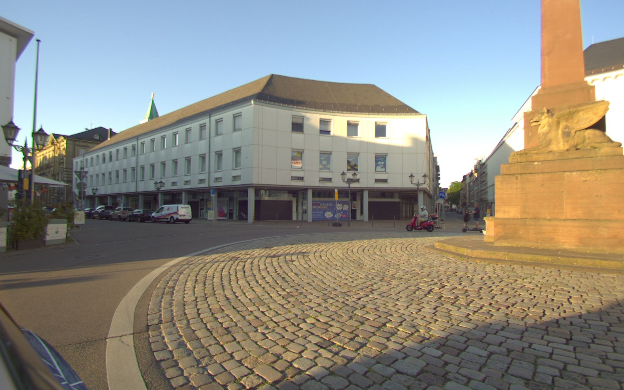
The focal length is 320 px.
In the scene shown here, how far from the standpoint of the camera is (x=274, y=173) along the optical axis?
32289 millimetres

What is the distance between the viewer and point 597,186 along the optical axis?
7312mm

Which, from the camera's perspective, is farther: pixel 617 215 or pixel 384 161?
pixel 384 161

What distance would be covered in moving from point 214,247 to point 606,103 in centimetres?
1138

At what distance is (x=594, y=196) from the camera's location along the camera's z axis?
288 inches

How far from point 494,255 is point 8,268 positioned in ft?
38.0

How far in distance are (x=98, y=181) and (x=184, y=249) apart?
58.6 meters

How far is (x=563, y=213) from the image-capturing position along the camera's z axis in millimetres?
7689

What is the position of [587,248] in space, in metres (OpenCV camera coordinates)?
(6.33, 1.21, 7.34)

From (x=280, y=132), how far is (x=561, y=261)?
28.3 m

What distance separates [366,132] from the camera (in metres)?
35.7

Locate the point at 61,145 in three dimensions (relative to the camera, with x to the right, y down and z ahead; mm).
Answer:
(-59505, -11395, 78587)

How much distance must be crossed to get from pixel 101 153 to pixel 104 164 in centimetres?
293

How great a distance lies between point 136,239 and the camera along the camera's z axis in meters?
15.3

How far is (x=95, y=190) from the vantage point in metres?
59.9

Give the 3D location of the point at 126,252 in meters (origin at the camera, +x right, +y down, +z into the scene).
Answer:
(-5.77, 1.82, 10.35)

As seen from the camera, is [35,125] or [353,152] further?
[353,152]

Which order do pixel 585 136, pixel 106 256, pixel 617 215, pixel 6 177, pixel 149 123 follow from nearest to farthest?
pixel 617 215 < pixel 585 136 < pixel 106 256 < pixel 6 177 < pixel 149 123

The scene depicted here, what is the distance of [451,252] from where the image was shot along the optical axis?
8392 mm

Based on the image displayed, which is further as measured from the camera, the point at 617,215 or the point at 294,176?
the point at 294,176

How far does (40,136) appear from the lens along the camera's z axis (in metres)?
12.2

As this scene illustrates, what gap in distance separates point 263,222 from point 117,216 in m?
16.9

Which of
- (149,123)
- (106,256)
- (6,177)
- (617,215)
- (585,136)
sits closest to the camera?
(617,215)
